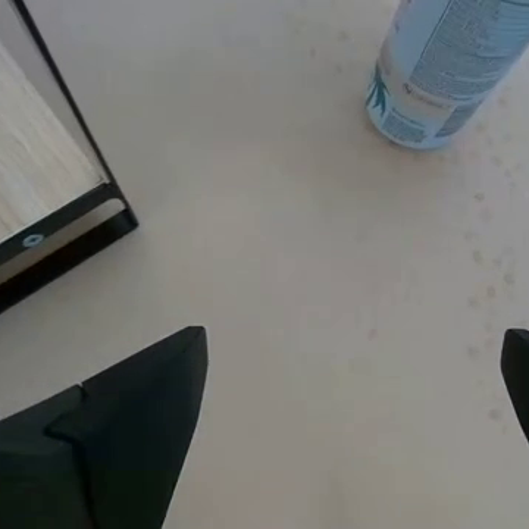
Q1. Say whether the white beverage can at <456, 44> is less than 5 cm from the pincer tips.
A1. no

